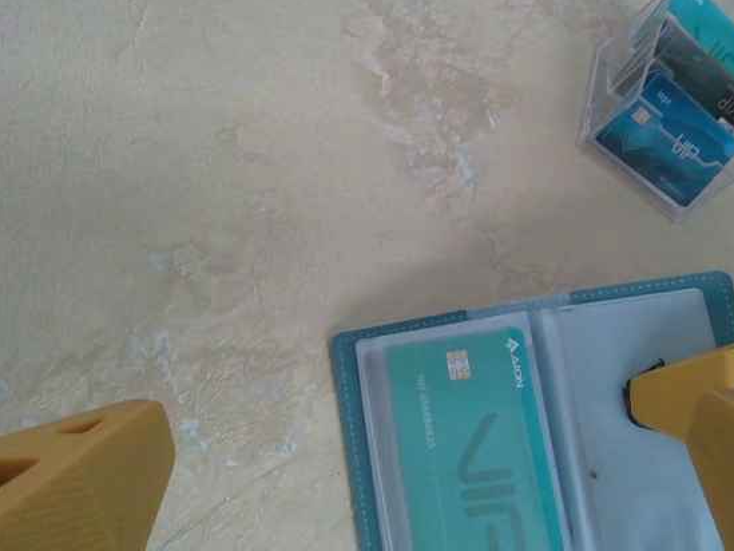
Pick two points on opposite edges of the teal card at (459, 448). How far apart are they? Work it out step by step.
Real span ≈ 5.6 cm
Opposite edges: (400, 458), (545, 436)
Apparent span = √((545 - 400)² + (458 - 436)²) = 147 px
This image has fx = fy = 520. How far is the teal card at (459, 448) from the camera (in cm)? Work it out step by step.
Depth = focal length · real span / apparent span = 520 · 5.6 / 147 = 19.8 cm
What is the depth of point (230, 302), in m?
0.205
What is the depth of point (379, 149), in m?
0.263
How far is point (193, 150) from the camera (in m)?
0.215
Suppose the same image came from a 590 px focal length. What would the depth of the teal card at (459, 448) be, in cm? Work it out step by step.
Depth = focal length · real span / apparent span = 590 · 5.6 / 147 = 22.5 cm
